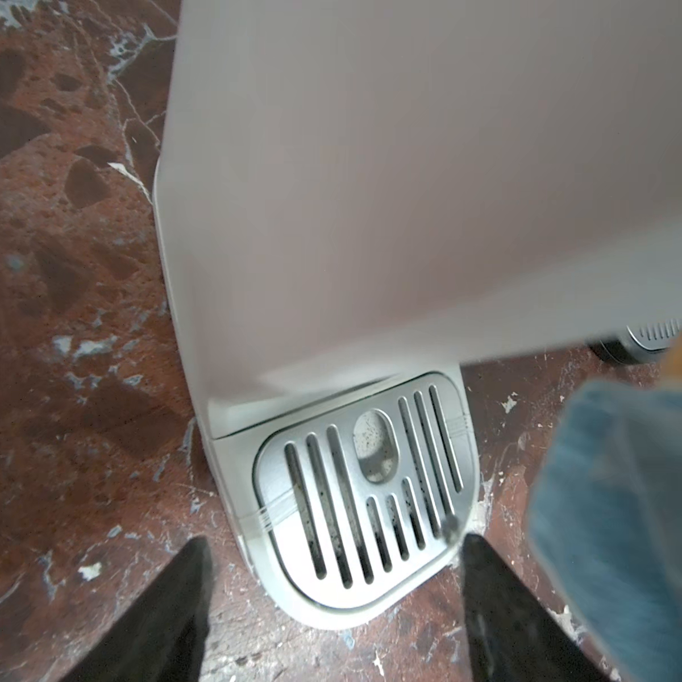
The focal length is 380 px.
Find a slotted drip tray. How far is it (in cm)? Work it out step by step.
Location: (374, 467)
Opposite edges: (342, 406), (411, 589)
Span in the image = sqrt((411 - 342)^2 + (589 - 406)^2) = 196 px
Actual span ≈ 8.1 cm
Depth = focal length * actual span / span in the image = 380 * 8.1 / 196 = 15.7 cm
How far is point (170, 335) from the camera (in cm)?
15.2
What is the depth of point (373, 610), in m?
0.158
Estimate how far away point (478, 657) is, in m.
0.084
